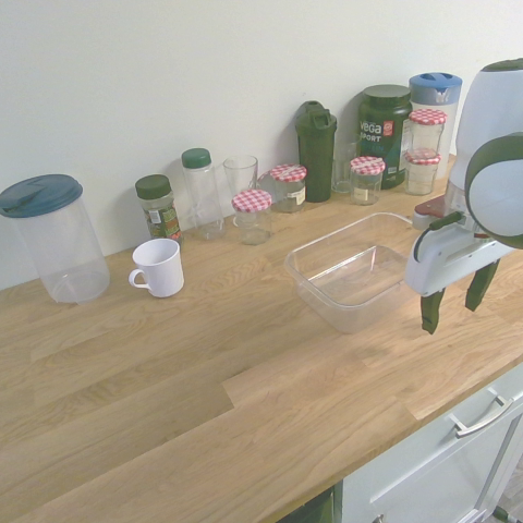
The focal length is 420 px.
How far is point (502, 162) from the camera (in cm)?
34.5
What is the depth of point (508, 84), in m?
0.404
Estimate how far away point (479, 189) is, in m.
0.365
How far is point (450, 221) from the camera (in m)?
0.491
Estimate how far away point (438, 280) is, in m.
0.517
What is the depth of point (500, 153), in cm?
34.8
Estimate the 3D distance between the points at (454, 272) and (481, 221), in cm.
16.1
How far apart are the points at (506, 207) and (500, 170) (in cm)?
3.1
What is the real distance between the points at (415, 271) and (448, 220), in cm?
7.0
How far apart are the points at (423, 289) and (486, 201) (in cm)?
17.1
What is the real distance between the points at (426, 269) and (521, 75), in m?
0.215
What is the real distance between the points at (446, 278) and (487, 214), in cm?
17.1
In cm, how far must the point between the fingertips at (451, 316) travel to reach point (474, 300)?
4.3
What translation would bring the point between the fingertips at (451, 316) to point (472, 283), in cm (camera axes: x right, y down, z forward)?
3.0, -4.8, -0.2
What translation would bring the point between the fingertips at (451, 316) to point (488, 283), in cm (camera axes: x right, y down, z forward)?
4.7, -4.9, -1.5
